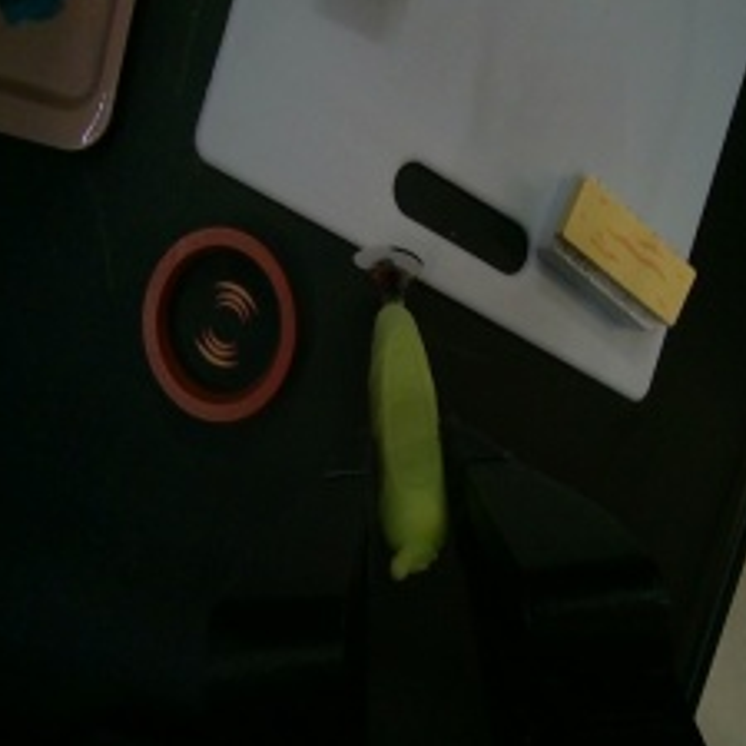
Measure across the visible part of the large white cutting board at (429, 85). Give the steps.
Real size ≈ 26.5 cm
Opposite edges: (229, 25), (711, 171)
Size in pixels = √((711 - 229)² + (171 - 25)²) = 504 px
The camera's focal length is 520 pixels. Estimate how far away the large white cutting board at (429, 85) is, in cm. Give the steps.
Depth = focal length · real size / size in pixels = 520 · 26.5 / 504 = 27.3 cm
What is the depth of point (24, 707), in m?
0.258
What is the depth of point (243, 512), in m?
0.265
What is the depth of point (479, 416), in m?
0.286
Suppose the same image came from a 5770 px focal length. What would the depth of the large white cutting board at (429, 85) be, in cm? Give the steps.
Depth = focal length · real size / size in pixels = 5770 · 26.5 / 504 = 303.4 cm
